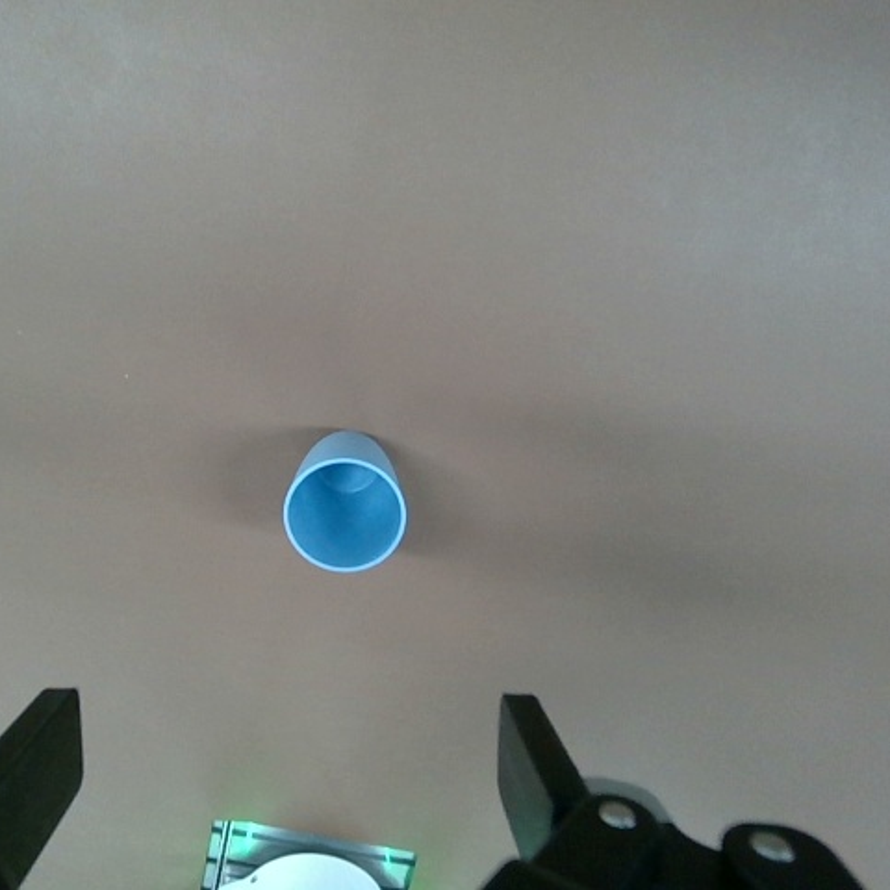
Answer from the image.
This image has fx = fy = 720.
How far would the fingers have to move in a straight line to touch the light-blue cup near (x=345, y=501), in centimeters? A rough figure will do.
39
